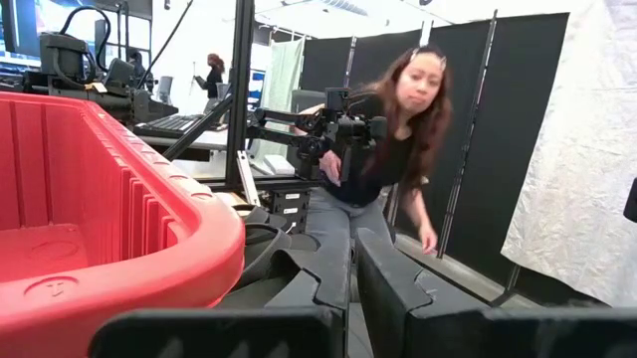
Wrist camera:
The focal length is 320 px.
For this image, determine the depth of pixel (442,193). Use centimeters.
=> 238 cm
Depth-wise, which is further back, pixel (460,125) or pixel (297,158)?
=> pixel (460,125)
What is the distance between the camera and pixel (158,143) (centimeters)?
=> 95 cm
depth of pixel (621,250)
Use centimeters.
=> 151 cm
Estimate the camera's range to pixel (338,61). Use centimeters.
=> 318 cm
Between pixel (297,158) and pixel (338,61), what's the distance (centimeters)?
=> 250 cm
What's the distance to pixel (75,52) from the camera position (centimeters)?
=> 53 cm
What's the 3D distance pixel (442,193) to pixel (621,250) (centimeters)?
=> 104 cm
